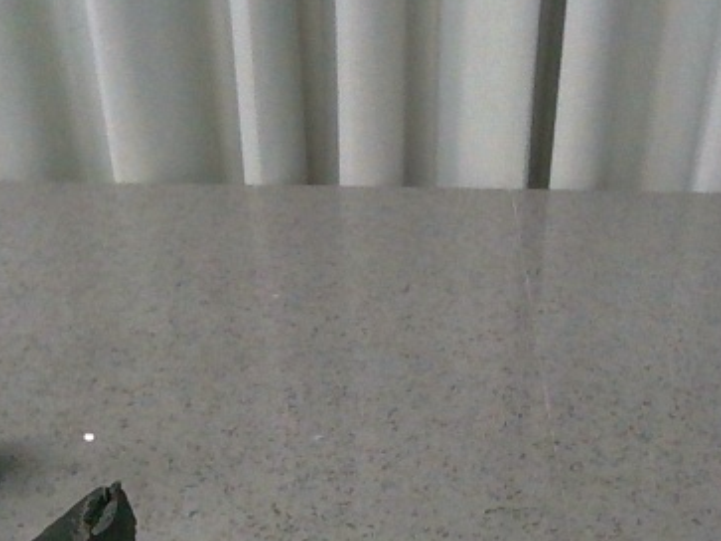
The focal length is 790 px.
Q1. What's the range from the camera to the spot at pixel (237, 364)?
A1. ~42.6 cm

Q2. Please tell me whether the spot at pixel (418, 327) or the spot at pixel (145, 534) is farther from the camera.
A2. the spot at pixel (418, 327)

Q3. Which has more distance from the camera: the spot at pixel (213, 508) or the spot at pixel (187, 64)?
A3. the spot at pixel (187, 64)

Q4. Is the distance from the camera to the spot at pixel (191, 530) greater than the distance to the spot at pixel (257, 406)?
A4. nope

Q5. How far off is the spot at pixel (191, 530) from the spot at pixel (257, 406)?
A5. ~8.6 cm

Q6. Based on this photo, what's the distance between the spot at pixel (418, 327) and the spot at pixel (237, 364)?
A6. ~10.8 cm

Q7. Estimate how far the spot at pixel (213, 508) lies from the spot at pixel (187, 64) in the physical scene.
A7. ~46.3 cm

